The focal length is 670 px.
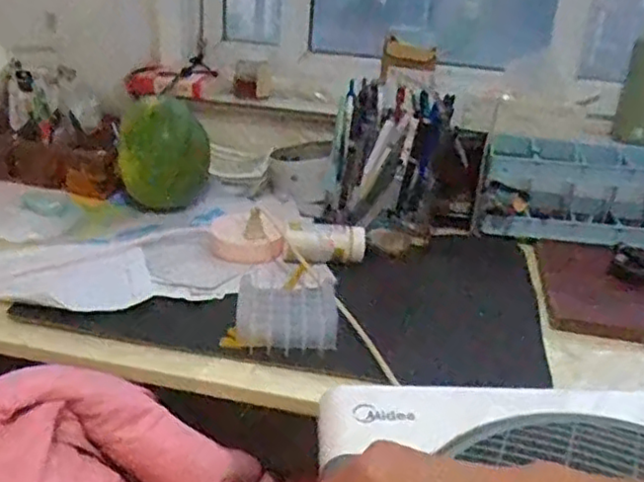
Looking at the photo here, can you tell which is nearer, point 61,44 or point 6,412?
point 6,412

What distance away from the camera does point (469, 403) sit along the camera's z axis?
0.56 m

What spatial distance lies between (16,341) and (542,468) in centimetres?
54.7

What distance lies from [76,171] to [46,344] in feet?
1.51

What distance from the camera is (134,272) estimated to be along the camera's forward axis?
0.85 meters

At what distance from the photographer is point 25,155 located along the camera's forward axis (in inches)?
43.57

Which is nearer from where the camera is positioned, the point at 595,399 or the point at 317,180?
the point at 595,399

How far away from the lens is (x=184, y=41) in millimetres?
1303

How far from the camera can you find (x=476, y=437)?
20.67 inches

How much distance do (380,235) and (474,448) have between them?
1.569 feet

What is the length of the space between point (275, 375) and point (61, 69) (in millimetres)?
828

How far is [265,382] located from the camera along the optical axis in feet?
2.15

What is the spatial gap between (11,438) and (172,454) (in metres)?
0.13

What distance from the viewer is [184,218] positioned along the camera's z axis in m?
1.03

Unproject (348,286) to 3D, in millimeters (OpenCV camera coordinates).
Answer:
(35, 61, 891)

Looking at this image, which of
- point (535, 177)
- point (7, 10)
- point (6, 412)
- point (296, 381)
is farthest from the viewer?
point (7, 10)

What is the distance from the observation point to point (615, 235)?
0.97 metres

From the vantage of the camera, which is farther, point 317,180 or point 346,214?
point 317,180

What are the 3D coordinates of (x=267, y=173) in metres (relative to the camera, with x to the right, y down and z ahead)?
(-0.091, -0.112, 1.114)

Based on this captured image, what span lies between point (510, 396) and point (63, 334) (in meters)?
0.46

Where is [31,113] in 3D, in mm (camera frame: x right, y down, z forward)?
(-506, -223, 1174)

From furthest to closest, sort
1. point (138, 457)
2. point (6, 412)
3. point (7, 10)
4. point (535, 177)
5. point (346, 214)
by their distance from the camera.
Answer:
point (7, 10)
point (535, 177)
point (346, 214)
point (138, 457)
point (6, 412)

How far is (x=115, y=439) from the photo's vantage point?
54.3 centimetres
